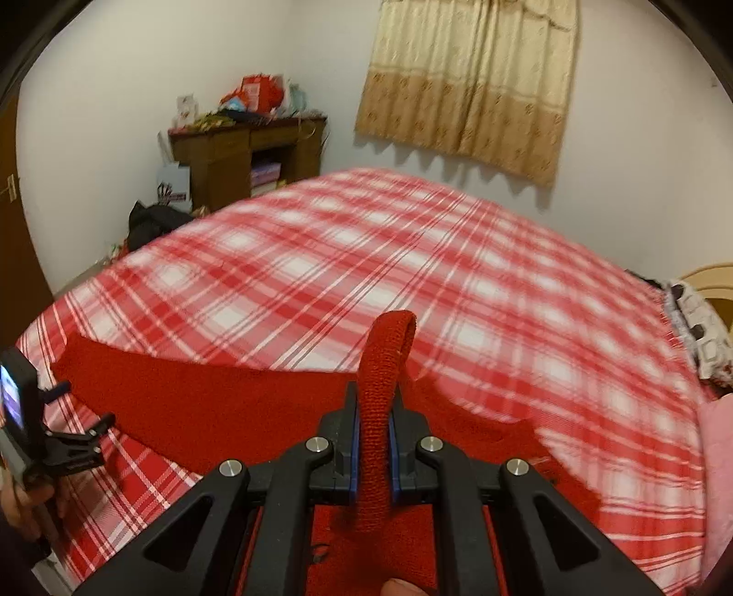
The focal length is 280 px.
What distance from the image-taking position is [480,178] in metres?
1.65

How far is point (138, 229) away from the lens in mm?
1262

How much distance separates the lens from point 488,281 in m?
0.55

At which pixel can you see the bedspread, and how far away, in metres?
[390,257], 0.556 metres

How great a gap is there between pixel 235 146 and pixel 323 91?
100.3 centimetres

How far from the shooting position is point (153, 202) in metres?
1.42

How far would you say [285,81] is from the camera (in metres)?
1.57

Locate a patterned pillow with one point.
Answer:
[701,330]

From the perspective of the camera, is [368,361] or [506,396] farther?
[506,396]

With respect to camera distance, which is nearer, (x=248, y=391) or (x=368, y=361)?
(x=368, y=361)

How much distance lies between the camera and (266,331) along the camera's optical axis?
372mm

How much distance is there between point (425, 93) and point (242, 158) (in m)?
1.28

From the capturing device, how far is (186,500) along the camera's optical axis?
0.05m

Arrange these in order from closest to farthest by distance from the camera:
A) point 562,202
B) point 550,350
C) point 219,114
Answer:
point 550,350
point 219,114
point 562,202

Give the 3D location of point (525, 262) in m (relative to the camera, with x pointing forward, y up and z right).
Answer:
(0.663, 0.143, 0.416)

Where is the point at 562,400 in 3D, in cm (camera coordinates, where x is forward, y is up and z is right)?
(33.2, -12.5, 28.5)

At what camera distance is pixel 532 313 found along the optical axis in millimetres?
484

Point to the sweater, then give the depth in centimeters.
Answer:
(220, 408), 26.9 centimeters

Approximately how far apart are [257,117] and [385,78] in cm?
93.2

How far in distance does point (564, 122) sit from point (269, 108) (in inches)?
81.95
